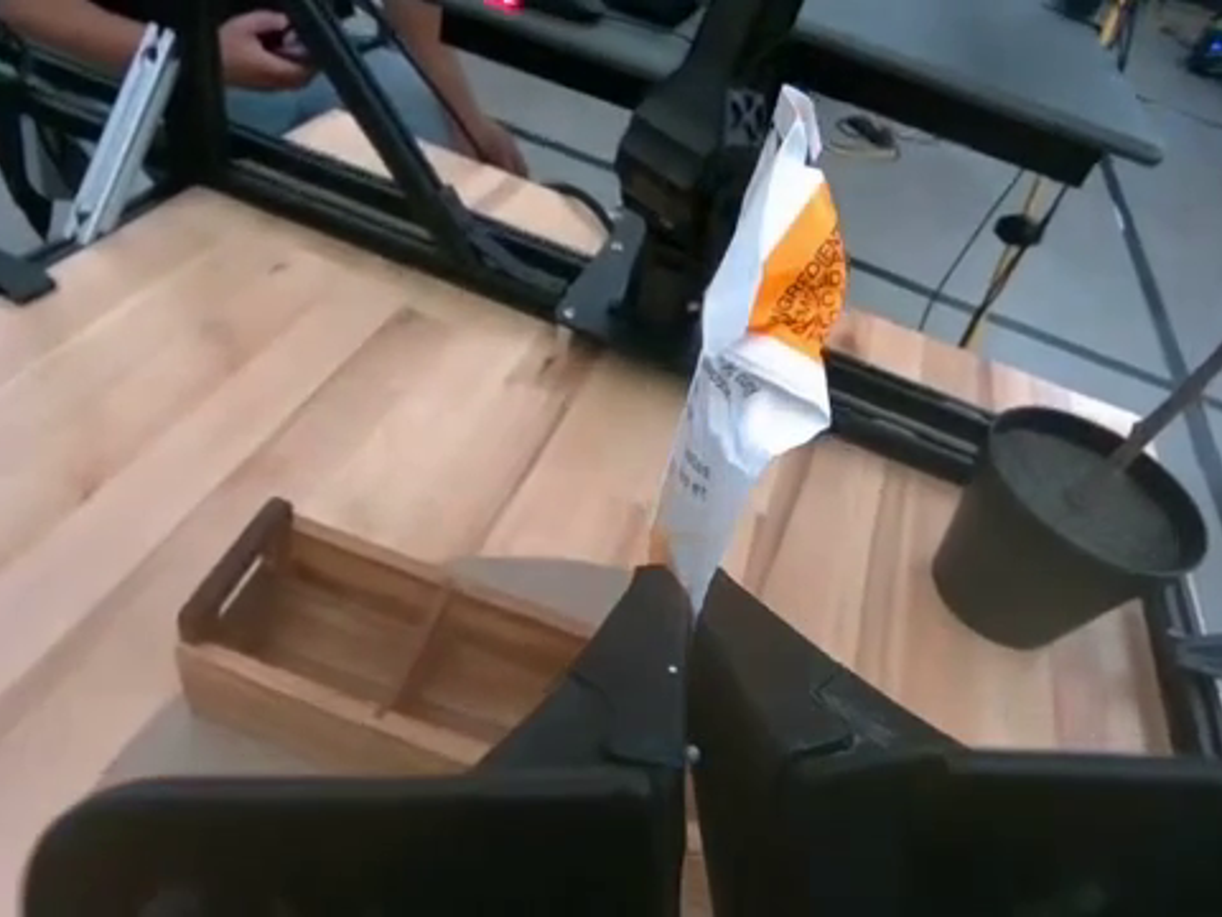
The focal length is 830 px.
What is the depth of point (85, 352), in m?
0.48
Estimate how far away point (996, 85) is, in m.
0.77
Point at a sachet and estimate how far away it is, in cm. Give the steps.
Pixel: (759, 357)
Endpoints: (702, 342), (824, 369)
Apparent span = sqrt((824 - 702)^2 + (369 - 342)^2) = 125 px
Physical span ≈ 1.5 cm
Distance = focal length * physical span / apparent span = 830 * 1.5 / 125 = 10.0 cm
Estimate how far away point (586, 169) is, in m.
2.63
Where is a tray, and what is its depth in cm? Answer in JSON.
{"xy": [390, 648], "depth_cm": 37.5}
